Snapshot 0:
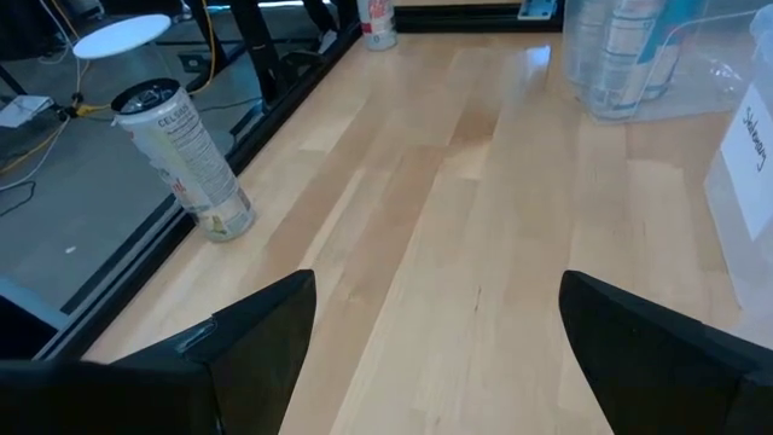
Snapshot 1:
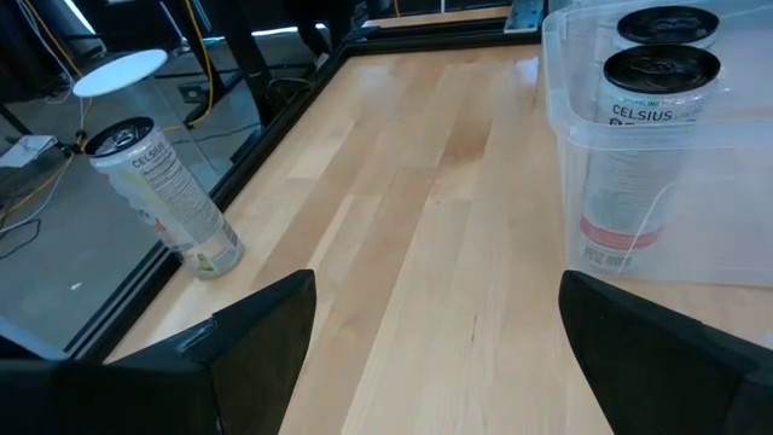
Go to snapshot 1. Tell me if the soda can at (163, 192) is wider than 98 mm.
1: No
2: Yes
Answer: 1
